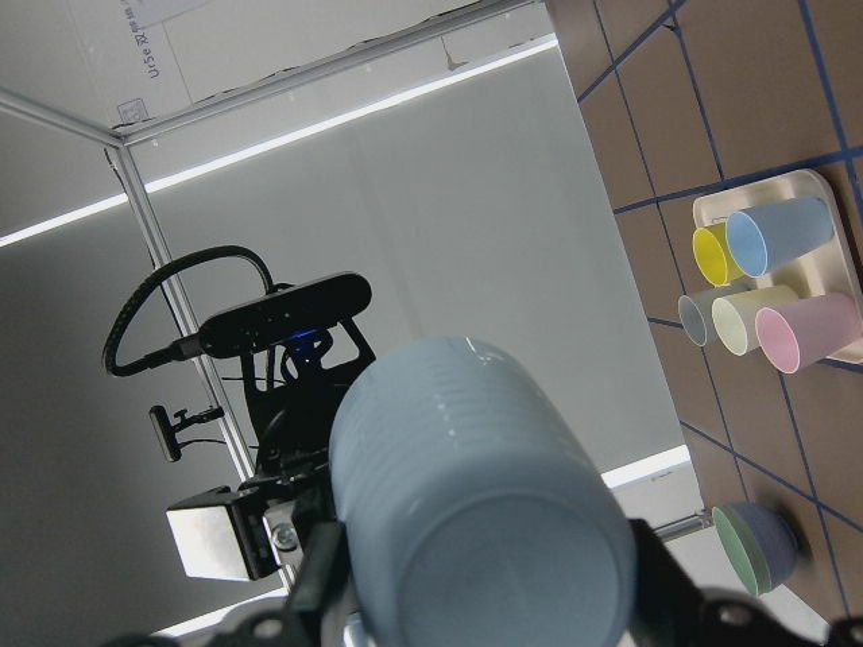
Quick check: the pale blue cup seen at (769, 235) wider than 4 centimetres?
yes

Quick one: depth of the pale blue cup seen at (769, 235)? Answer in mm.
approximately 642 millimetres

